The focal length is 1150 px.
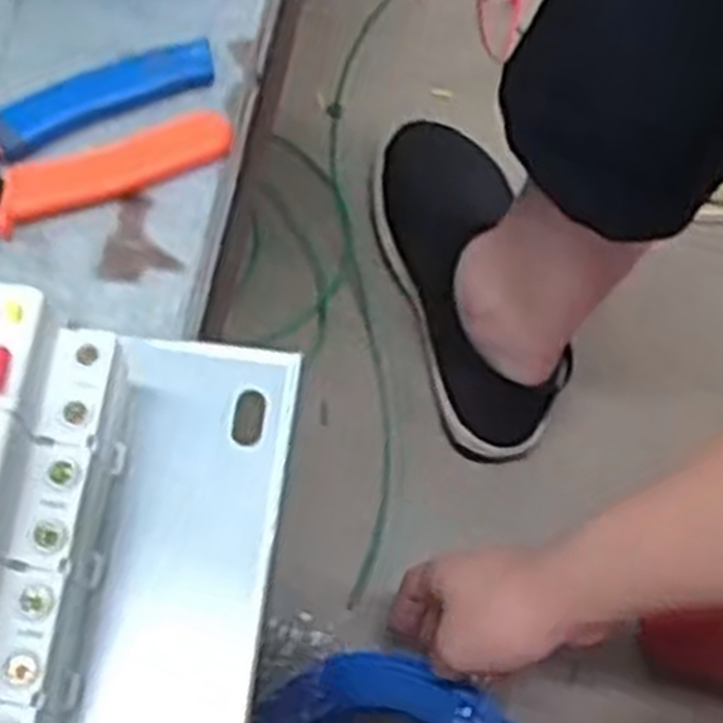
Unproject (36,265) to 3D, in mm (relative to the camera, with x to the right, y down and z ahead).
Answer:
(-115, -34, 408)

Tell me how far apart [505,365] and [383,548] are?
16.2cm

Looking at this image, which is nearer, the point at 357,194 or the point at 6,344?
the point at 6,344

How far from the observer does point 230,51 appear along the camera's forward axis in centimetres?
44.5

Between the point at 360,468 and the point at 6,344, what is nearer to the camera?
the point at 6,344

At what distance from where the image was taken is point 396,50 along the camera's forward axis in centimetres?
102.1

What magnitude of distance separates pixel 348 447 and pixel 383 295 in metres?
0.131

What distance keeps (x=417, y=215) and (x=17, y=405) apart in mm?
651

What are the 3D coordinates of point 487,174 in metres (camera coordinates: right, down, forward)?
(0.100, -0.148, 0.926)

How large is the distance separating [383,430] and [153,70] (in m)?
0.463

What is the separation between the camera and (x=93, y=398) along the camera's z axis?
32.8 centimetres

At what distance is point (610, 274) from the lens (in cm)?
71.5

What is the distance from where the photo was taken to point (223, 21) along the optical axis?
451 millimetres

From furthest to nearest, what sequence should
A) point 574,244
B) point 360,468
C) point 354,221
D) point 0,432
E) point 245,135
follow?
point 354,221
point 360,468
point 574,244
point 245,135
point 0,432

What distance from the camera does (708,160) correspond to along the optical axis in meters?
0.604

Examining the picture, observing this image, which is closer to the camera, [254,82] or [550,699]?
[254,82]

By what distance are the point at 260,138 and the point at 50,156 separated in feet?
0.262

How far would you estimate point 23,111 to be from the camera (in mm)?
421

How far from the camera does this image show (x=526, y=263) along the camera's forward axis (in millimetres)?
743

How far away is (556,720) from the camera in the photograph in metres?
0.782

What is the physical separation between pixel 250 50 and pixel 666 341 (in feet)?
1.826

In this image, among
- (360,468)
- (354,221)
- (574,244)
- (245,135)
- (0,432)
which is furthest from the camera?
(354,221)

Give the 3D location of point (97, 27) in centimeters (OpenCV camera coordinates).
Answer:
(-10.2, -12.8, 45.0)
